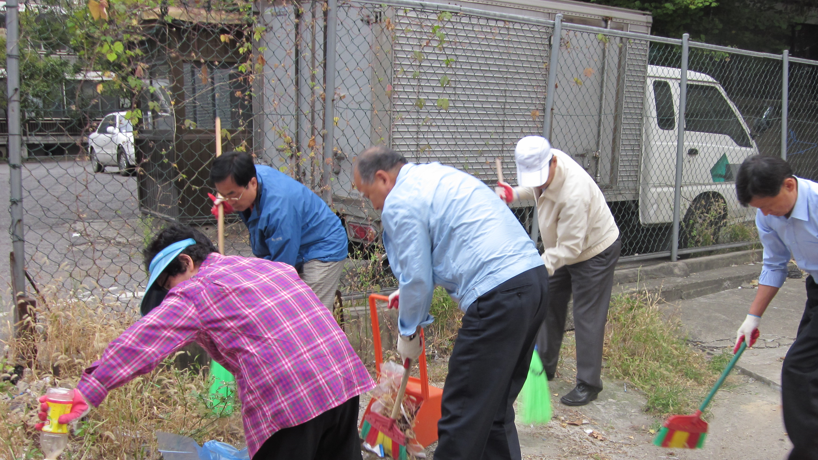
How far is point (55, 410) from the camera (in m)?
1.965
